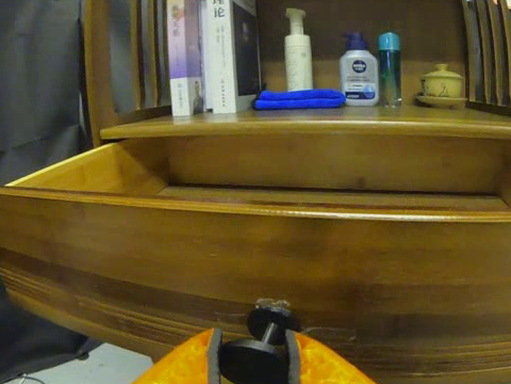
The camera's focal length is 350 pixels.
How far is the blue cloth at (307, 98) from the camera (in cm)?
54.3
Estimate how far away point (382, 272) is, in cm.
14.0
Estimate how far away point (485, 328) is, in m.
0.139
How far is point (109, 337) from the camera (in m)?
0.218
